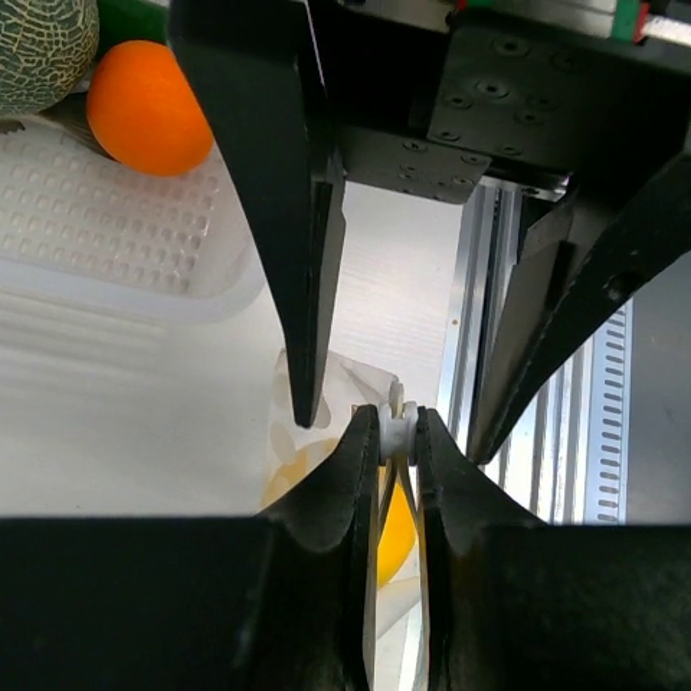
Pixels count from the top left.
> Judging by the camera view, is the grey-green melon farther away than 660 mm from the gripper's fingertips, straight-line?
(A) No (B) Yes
A
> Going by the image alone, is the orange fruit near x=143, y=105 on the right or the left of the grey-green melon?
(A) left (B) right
B
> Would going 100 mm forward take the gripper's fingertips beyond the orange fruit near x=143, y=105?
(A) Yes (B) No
B
